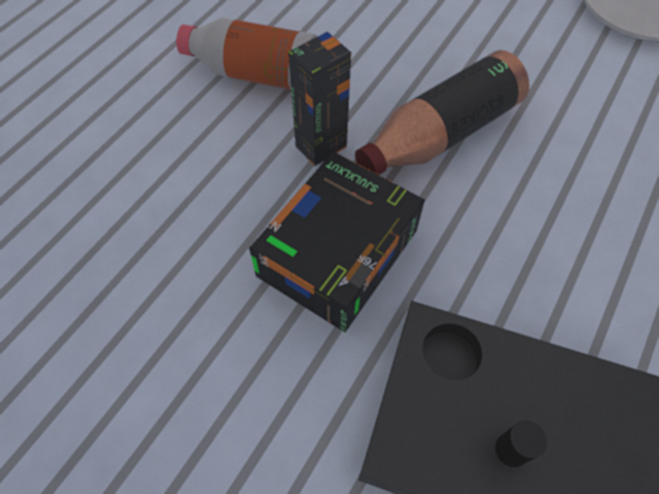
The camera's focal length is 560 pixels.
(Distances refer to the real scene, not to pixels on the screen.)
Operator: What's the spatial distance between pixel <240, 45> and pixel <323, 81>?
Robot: About 0.140 metres.
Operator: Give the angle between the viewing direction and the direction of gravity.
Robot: About 30 degrees.
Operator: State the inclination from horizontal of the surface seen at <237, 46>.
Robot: About 41 degrees.
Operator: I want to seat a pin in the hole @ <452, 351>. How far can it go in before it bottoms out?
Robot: About 0.019 metres.
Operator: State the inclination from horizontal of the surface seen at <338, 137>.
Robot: About 90 degrees.
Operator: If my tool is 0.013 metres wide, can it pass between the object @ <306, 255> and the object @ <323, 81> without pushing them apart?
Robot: Yep.
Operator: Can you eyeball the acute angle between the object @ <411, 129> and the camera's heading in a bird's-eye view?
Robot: About 52 degrees.
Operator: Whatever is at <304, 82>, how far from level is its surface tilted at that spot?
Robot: About 90 degrees.
